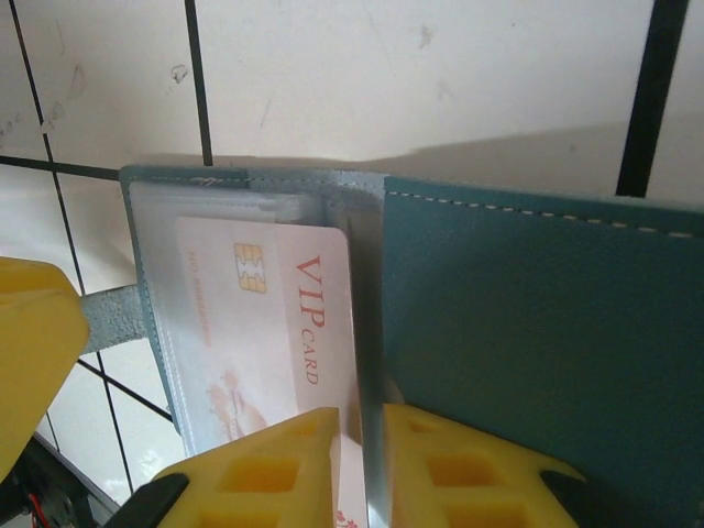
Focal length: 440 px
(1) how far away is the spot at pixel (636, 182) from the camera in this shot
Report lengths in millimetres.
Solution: Approximately 65 millimeters
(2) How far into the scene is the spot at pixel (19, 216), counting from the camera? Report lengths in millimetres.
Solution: Approximately 212 millimeters
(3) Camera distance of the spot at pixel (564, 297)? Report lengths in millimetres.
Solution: Approximately 60 millimeters
